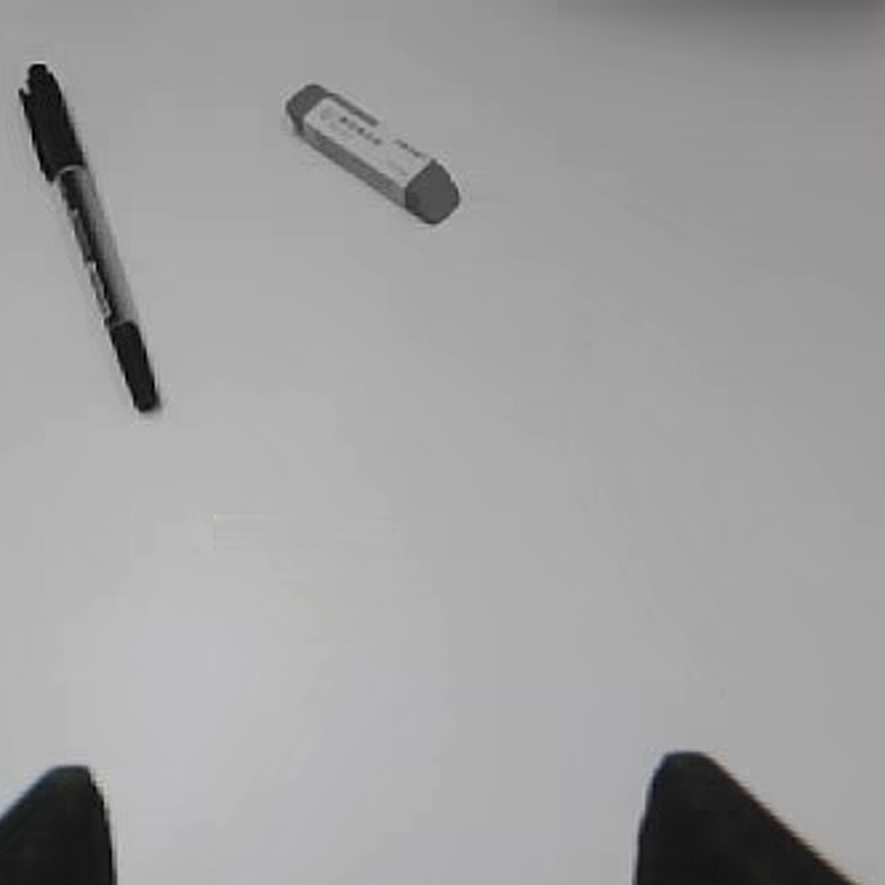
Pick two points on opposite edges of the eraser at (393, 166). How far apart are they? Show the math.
Actual size ≈ 6.7 cm
Endpoints: (291, 96), (453, 208)
Apparent size = √((453 − 291)² + (208 − 96)²) = 197 px
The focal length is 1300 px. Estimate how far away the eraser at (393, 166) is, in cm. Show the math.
Depth = focal length × actual size / apparent size = 1300 × 6.7 / 197 = 44.2 cm
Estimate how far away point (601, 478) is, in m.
0.380
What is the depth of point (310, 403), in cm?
39.2
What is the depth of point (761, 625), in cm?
36.0
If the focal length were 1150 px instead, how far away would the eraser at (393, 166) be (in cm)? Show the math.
Depth = focal length × actual size / apparent size = 1150 × 6.7 / 197 = 39.1 cm
